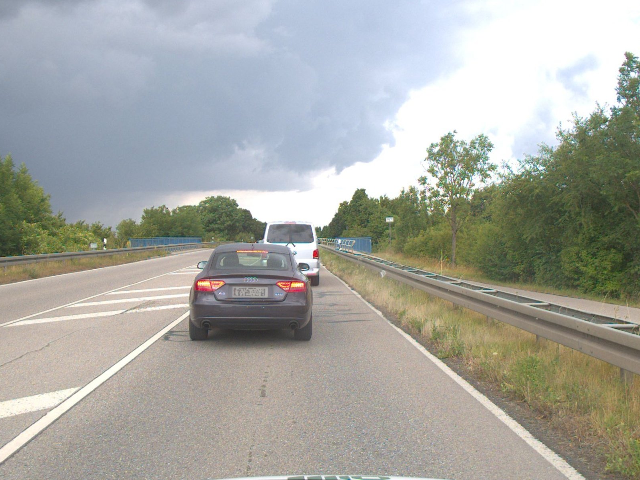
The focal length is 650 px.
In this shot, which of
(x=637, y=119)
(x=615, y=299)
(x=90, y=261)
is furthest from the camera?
(x=90, y=261)

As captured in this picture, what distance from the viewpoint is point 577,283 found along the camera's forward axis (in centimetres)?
1950

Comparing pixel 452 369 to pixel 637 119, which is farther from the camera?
pixel 637 119

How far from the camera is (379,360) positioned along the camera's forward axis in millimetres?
8156

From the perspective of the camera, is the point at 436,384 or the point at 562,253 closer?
the point at 436,384

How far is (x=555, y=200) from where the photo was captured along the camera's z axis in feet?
61.8

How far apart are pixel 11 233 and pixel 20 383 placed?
961 inches

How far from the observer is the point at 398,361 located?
819 centimetres

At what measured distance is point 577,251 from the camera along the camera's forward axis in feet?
63.5

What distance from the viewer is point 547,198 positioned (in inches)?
805

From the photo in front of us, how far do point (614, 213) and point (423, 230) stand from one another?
2668 centimetres

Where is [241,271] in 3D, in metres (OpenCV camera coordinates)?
(-1.08, 0.42, 8.85)

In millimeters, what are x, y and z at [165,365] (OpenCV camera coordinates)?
(-1848, 1430, 7672)

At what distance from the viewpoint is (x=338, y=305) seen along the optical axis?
14.9m

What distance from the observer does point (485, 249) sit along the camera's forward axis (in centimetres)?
2430

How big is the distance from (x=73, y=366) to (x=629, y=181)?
15666 millimetres

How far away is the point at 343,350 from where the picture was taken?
29.5ft

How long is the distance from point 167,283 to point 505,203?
11.4 m

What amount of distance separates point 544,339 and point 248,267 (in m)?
4.08

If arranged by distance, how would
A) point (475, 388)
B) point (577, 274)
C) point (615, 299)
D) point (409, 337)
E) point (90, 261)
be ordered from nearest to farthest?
point (475, 388), point (409, 337), point (615, 299), point (577, 274), point (90, 261)

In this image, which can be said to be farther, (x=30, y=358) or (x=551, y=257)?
(x=551, y=257)

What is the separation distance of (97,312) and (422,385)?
8139mm

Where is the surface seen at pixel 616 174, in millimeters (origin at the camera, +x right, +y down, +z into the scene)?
(7771, -1635, 17141)
